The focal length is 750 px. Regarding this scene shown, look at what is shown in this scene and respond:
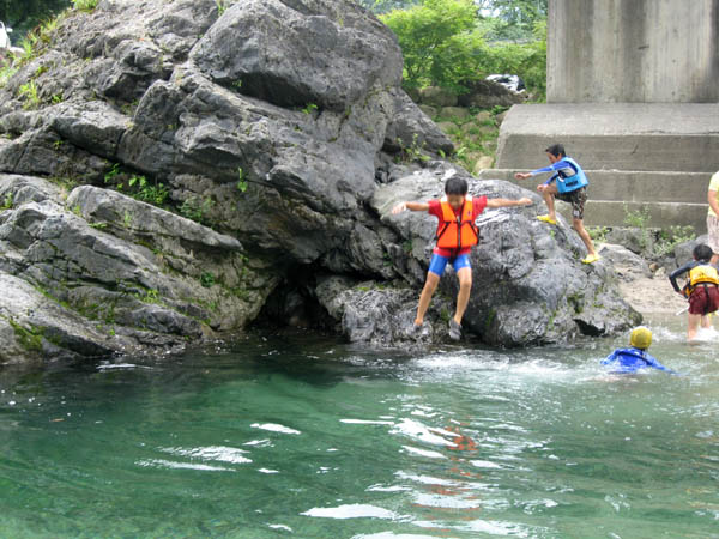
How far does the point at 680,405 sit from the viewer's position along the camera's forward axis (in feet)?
21.4

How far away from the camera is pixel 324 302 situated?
35.7 ft

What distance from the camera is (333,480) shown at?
4.69 metres

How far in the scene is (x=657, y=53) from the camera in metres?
16.9

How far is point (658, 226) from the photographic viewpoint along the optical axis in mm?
14742

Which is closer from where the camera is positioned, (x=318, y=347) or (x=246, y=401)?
(x=246, y=401)

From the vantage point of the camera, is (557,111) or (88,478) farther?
(557,111)

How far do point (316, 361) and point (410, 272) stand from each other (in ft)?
7.72

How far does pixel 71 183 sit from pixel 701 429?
8592mm

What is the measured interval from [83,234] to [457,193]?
4.57 metres

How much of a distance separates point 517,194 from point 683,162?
260 inches

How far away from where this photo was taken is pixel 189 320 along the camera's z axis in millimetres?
9461

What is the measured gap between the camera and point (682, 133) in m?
15.6

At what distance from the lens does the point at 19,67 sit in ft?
44.3

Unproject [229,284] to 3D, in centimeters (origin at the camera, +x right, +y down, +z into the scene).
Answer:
(-183, 21, 1053)

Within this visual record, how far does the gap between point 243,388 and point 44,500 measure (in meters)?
3.10

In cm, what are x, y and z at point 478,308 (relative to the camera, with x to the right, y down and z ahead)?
(157, 51, 984)

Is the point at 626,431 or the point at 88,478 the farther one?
the point at 626,431

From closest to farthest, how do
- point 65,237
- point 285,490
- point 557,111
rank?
point 285,490 → point 65,237 → point 557,111

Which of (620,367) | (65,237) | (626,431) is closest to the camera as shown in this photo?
(626,431)

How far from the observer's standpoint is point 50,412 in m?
6.27

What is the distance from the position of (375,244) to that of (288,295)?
5.98ft

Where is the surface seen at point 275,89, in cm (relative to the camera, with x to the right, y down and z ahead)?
(-120, -257, 1063)
